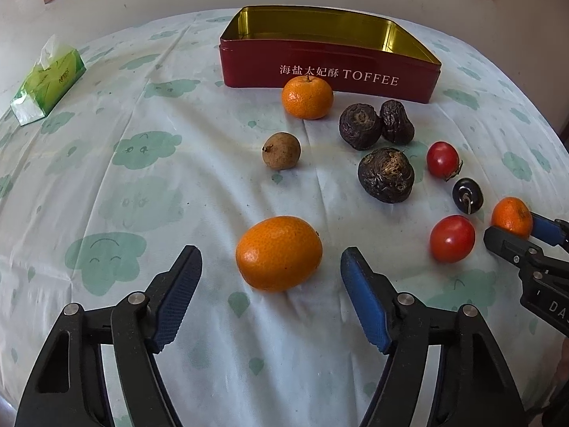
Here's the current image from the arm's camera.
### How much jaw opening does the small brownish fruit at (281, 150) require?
Edge to edge, the small brownish fruit at (281, 150) spans 2.5 centimeters.

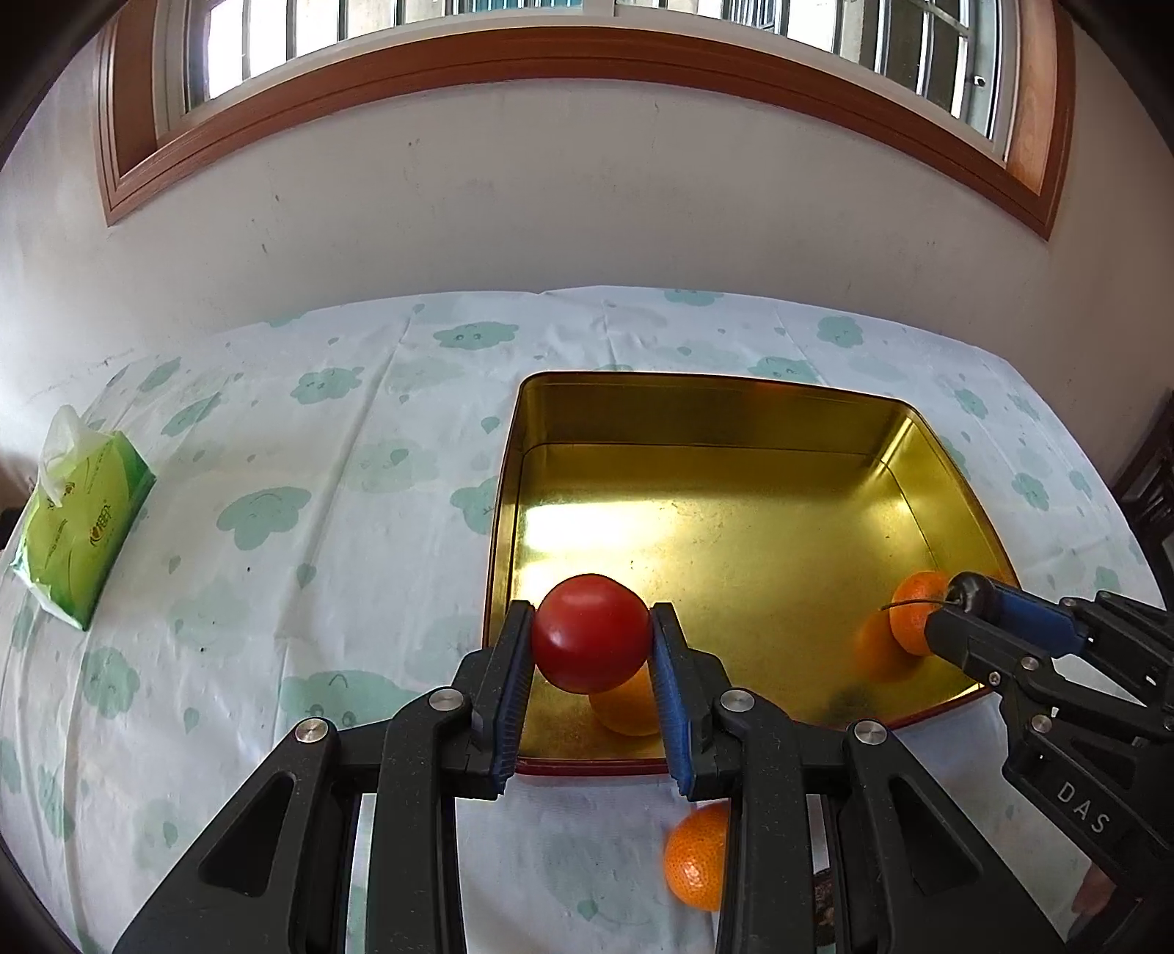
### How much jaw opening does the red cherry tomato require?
Edge to edge, the red cherry tomato spans 2.9 centimeters.

